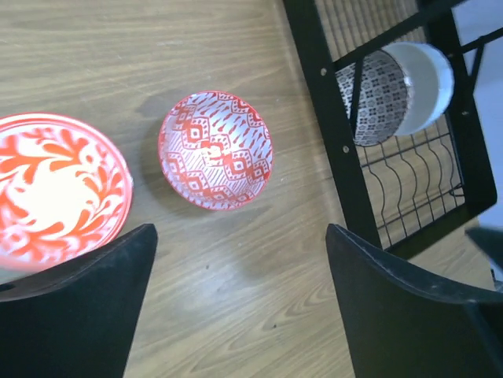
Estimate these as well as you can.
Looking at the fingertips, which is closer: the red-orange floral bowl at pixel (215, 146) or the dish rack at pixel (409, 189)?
The red-orange floral bowl is nearer.
